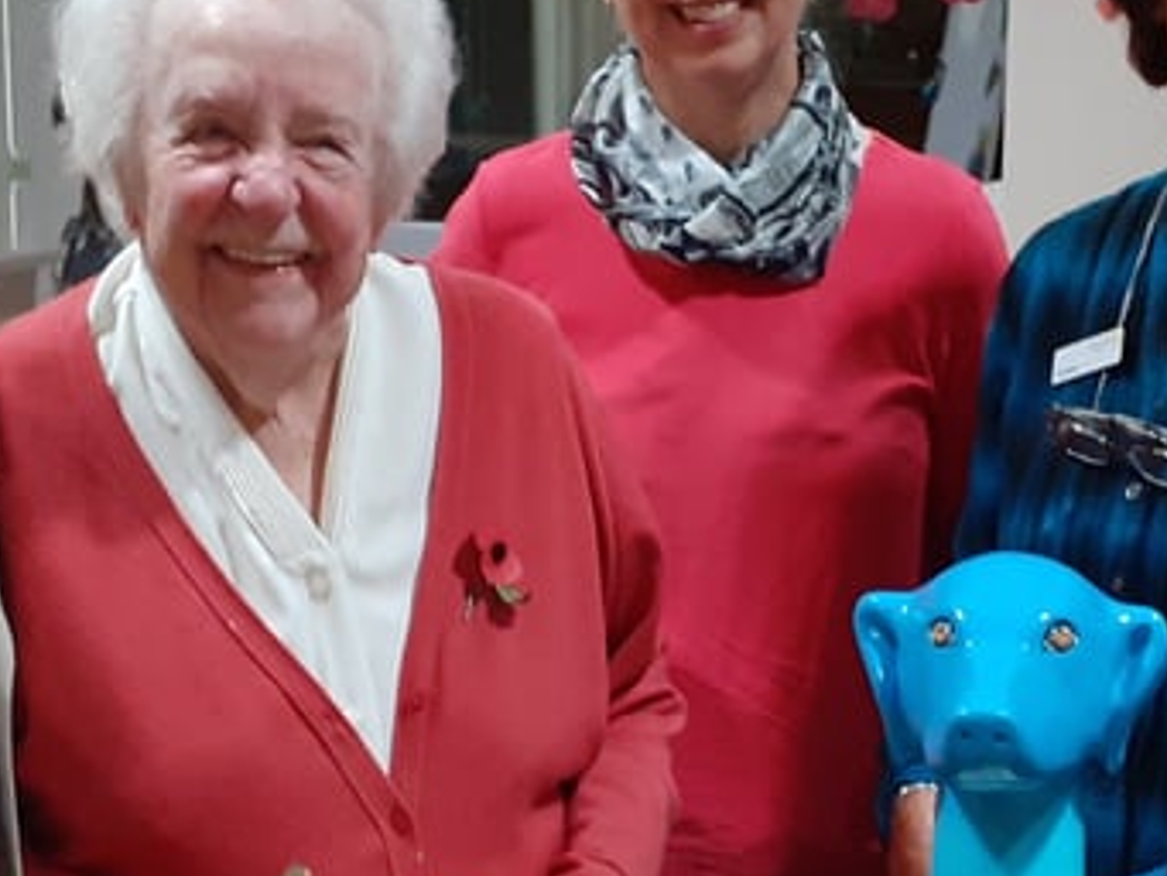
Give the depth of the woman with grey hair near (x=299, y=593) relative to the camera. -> Approximately 177 cm
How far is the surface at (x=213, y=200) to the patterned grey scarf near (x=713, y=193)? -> Approximately 44 cm
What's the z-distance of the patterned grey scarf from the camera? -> Approximately 205 cm
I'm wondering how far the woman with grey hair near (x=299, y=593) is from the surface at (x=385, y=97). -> Approximately 28 cm
